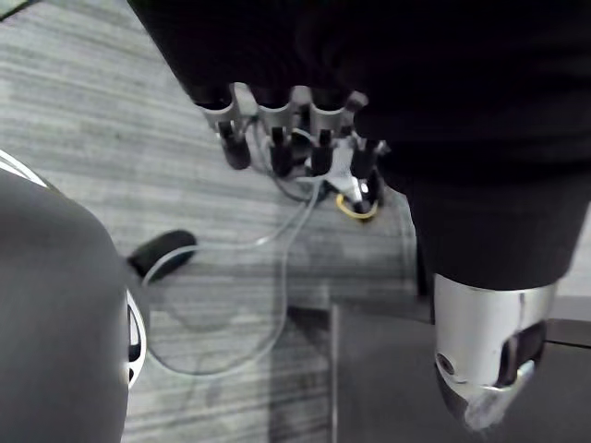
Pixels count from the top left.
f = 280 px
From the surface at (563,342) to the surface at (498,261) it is 5.3 inches.
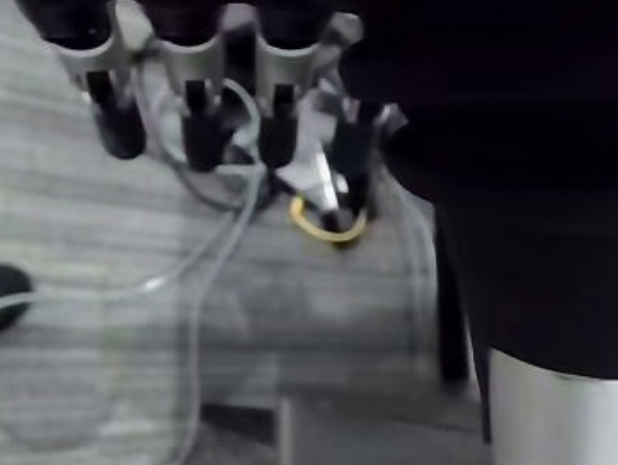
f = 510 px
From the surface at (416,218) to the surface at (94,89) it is 30.7 inches.
